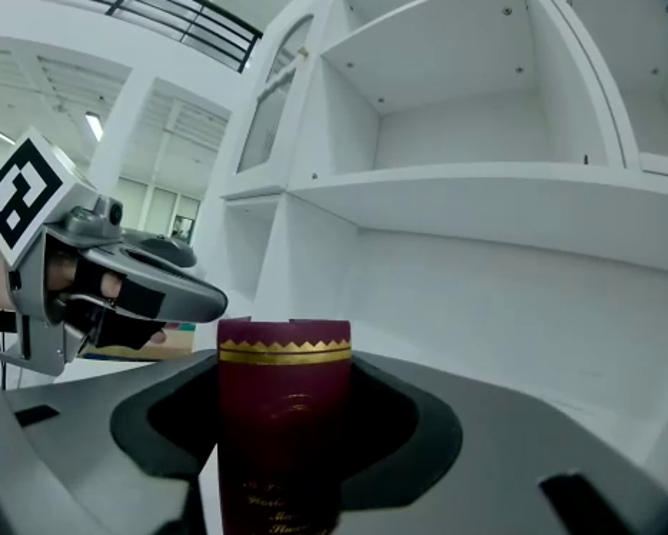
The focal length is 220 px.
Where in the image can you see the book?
(283, 458)

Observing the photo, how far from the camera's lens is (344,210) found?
1.310ft

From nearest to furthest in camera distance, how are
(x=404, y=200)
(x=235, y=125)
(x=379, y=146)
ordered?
(x=404, y=200) → (x=379, y=146) → (x=235, y=125)

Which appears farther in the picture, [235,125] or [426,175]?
[235,125]

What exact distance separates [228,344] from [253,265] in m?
0.57

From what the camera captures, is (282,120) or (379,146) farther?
(379,146)

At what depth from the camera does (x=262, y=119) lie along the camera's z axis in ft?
1.47

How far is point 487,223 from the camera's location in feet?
0.91

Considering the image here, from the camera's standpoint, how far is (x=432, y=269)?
412 millimetres

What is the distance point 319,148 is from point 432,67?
29.0 cm

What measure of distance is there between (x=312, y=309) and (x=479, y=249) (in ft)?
1.09

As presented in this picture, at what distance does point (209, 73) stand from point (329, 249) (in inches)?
88.41

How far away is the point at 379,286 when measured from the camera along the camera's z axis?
47.8 centimetres

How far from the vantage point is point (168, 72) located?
106.7 centimetres

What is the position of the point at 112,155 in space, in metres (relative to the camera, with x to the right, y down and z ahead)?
(-1.602, -0.823, 0.950)

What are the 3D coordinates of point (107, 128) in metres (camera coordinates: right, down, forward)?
(-1.628, -1.034, 0.862)

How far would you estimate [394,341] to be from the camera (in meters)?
0.44

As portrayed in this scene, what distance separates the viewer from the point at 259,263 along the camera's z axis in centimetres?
62.7
